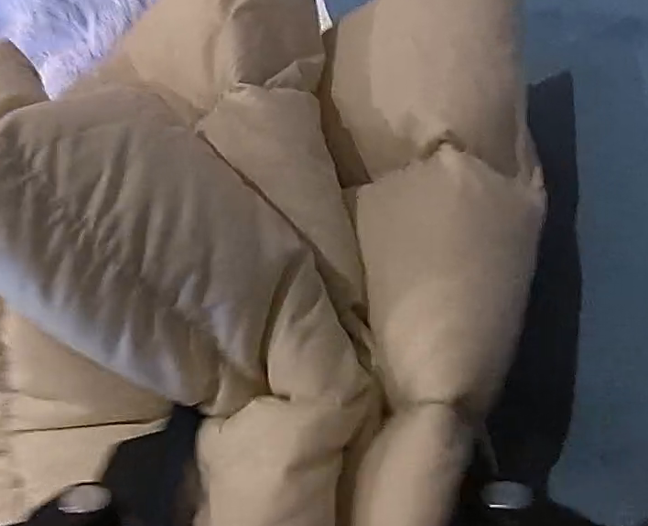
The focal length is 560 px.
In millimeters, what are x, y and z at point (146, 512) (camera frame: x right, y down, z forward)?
(-27, 38, 78)

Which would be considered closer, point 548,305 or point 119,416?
point 119,416

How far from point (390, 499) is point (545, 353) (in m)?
0.06

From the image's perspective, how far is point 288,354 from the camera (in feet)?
0.30

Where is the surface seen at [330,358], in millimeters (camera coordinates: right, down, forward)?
(1, 16, 93)

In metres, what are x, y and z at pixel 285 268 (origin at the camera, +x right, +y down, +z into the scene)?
(-0.007, 0.001, 0.096)

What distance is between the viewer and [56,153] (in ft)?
0.29

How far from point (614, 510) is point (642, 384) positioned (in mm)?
27

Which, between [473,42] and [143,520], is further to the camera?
[473,42]

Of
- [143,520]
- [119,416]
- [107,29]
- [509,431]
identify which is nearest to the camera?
[143,520]

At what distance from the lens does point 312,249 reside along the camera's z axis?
3.98 inches

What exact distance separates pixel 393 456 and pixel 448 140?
57 millimetres

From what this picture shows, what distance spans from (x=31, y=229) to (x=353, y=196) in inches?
2.38

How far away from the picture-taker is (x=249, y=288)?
0.09 metres

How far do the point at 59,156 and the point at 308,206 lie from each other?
0.04m

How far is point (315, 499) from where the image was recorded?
0.08 meters

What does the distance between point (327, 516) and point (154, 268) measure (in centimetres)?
4.9

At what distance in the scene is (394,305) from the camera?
0.319 ft

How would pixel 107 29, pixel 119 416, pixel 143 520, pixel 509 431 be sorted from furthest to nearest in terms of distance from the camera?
pixel 107 29, pixel 509 431, pixel 119 416, pixel 143 520

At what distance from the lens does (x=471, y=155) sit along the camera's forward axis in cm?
10.1

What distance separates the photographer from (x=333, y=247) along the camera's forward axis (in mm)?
102

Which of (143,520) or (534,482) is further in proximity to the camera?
(534,482)

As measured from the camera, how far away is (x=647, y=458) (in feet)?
0.31
